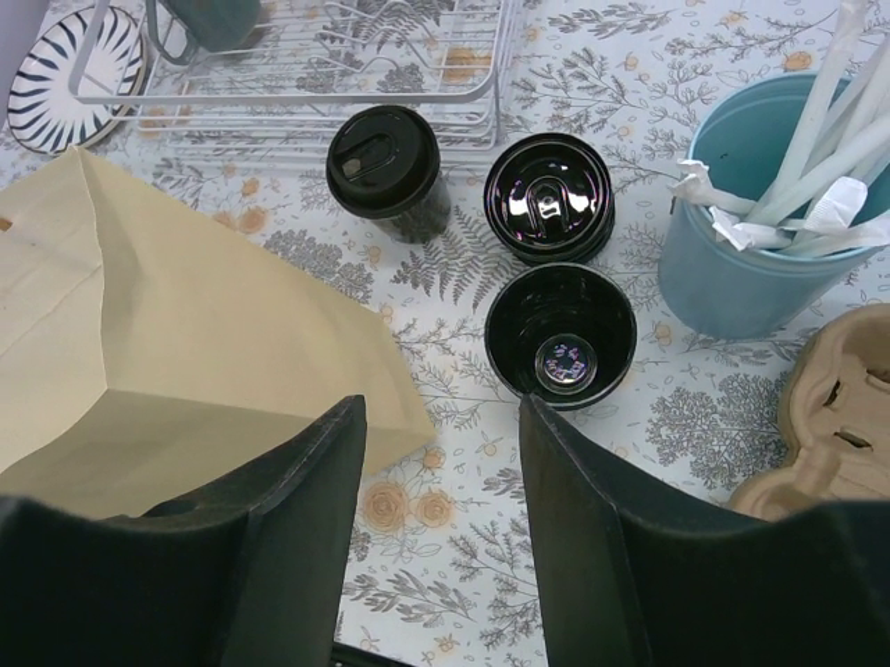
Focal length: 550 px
### How much farther forward along the gripper's axis is the ringed black lid at [381, 167] than the fingertips?
10.4 inches

### What is the current distance between the fingertips and the bag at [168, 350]?
4.6 inches

### Is the black cup at [548, 186] within a radius of 6.1 inches around the gripper fingertips? Reply YES or NO.
NO

### is the gripper right of the ringed black lid at [381, 167]
Reply YES or NO.
YES

